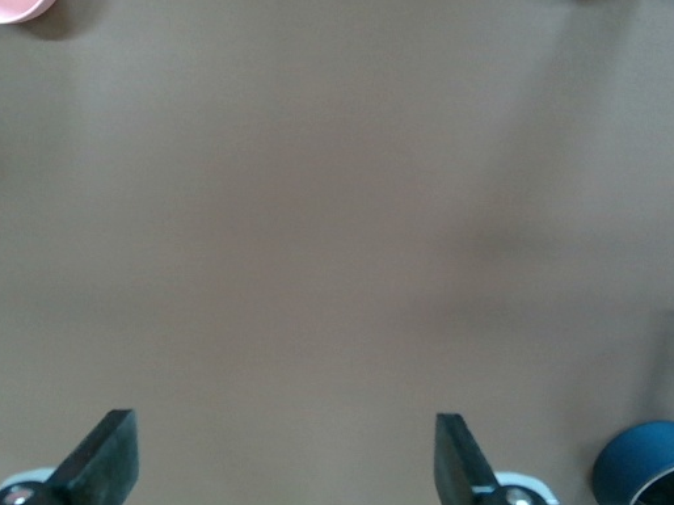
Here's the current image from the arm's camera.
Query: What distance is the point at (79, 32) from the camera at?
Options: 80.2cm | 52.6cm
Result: 52.6cm
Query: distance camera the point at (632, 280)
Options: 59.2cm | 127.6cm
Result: 59.2cm
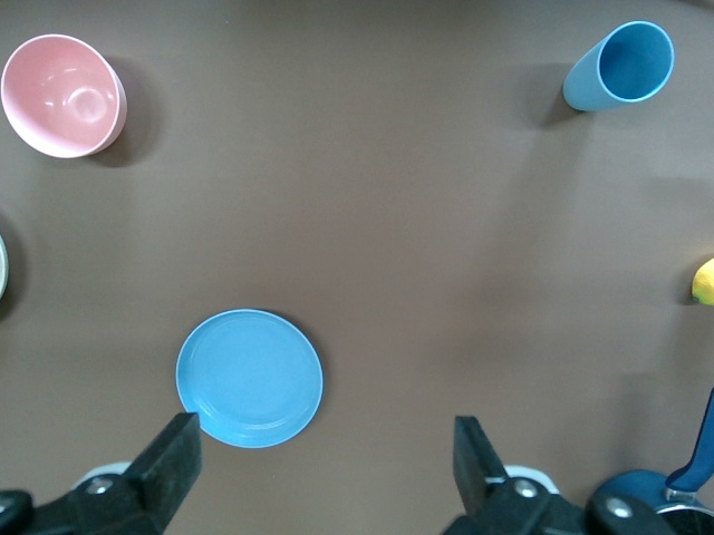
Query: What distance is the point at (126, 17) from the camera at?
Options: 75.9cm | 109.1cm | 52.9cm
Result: 52.9cm
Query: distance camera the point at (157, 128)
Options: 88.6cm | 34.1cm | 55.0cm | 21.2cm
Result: 55.0cm
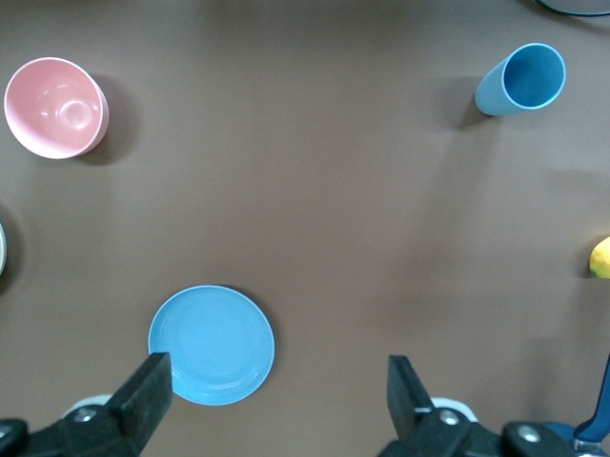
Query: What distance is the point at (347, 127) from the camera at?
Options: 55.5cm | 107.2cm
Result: 55.5cm
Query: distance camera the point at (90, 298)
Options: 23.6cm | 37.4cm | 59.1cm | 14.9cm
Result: 59.1cm
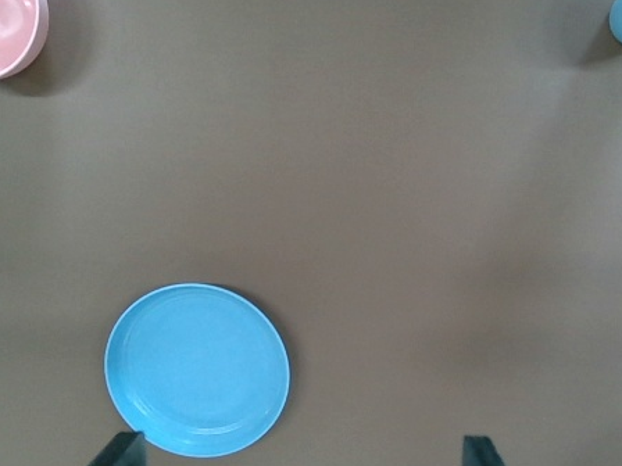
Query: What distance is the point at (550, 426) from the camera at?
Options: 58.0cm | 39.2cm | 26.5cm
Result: 58.0cm
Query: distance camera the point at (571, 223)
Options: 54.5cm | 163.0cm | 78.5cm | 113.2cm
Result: 54.5cm
